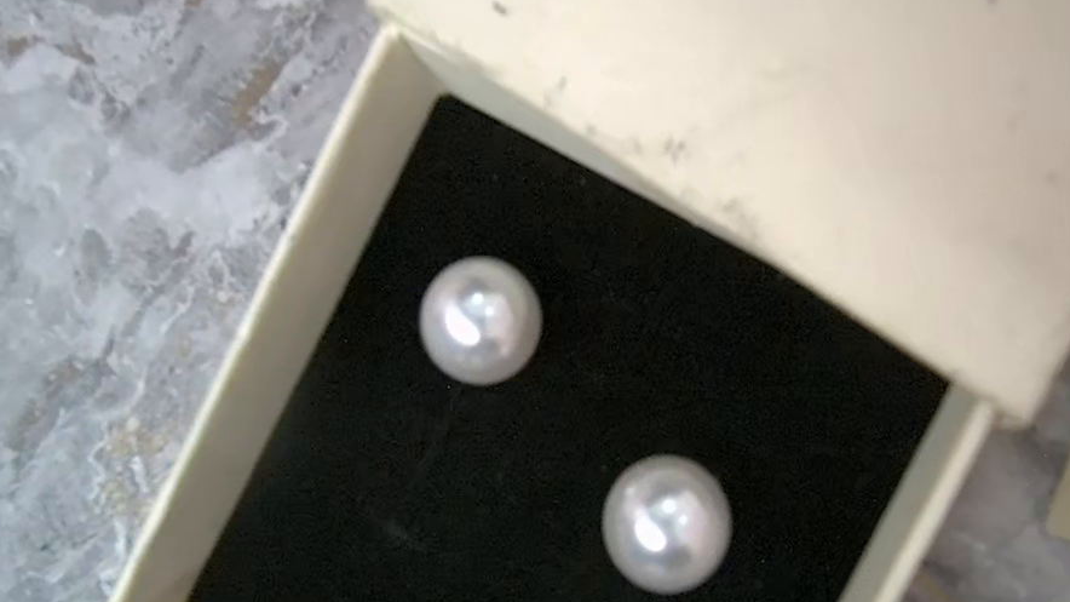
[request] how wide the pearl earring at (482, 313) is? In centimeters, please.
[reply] 1.5 centimetres
